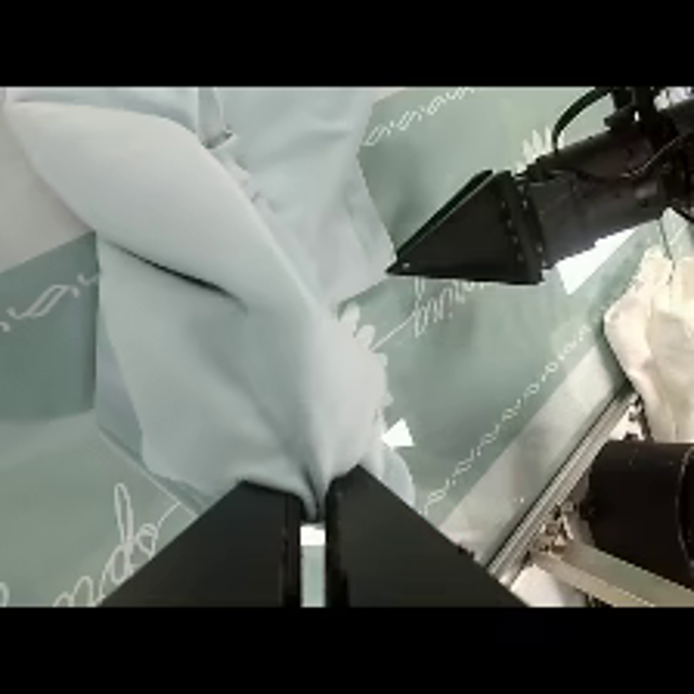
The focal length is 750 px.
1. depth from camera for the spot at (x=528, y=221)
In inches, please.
15.9in
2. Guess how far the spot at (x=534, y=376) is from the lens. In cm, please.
58.1cm
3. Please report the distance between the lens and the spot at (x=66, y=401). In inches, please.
12.8in
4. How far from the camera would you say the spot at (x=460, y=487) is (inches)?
19.9in
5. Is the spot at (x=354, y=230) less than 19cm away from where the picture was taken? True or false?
False
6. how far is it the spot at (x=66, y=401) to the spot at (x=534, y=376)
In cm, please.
37.7cm
